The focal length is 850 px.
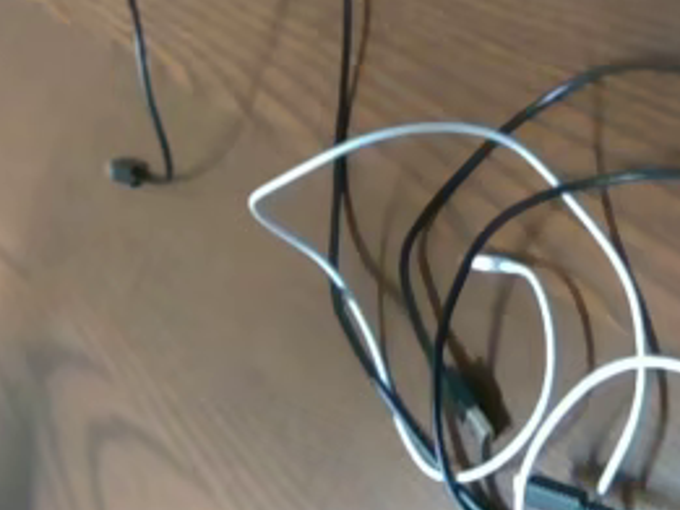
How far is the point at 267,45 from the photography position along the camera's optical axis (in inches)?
20.35

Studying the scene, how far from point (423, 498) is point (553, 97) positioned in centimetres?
18.1

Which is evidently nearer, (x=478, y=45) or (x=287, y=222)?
(x=478, y=45)

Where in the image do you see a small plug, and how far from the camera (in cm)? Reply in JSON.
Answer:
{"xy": [131, 178], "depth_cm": 56.9}

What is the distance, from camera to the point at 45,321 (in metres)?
0.61

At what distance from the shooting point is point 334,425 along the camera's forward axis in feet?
1.33

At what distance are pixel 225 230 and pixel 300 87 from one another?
95mm

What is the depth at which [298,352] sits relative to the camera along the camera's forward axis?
17.05 inches

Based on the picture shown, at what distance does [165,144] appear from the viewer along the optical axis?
0.56 meters

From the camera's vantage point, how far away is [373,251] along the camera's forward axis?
415mm

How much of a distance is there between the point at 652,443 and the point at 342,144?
0.22 m

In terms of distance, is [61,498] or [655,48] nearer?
[655,48]

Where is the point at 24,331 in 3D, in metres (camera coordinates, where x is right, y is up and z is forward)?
(-0.231, -0.055, 0.627)

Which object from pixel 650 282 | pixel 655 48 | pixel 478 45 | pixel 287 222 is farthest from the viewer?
pixel 287 222

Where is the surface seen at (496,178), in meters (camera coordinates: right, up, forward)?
(0.070, 0.035, 0.378)

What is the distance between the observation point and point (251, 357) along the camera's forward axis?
455 mm

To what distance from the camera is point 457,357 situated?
369mm

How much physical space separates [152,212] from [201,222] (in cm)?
5.5
